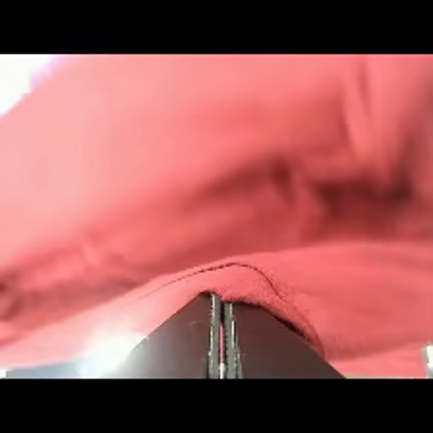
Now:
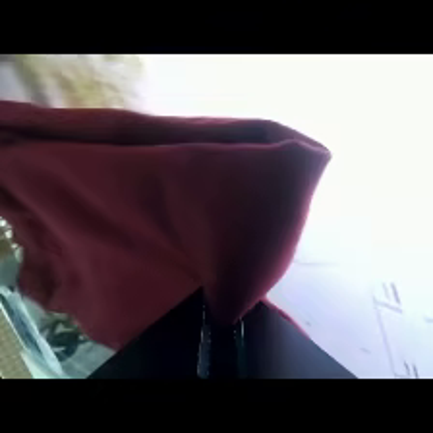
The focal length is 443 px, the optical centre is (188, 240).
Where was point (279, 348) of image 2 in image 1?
on the gripper
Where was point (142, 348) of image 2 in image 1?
on the gripper
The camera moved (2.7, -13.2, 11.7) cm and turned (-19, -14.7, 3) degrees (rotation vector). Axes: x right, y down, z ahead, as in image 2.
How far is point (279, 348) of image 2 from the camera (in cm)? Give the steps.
In image 1: it moves with the camera, so can't triangulate
Depth ≈ 10.9 cm
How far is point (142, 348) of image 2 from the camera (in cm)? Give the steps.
In image 1: it moves with the camera, so can't triangulate
Depth ≈ 10.9 cm
